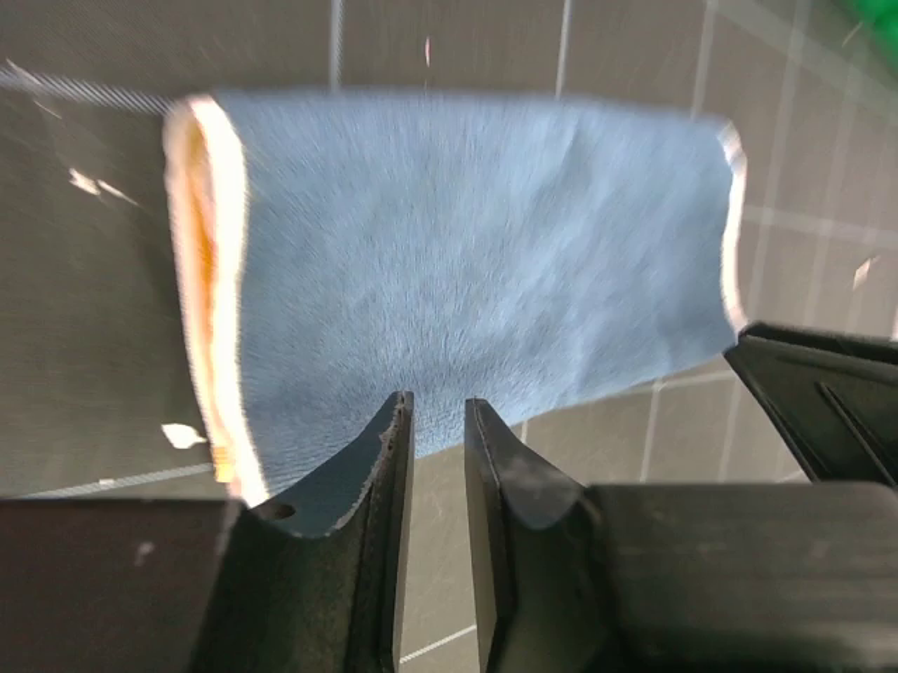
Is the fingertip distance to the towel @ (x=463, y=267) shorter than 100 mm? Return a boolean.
true
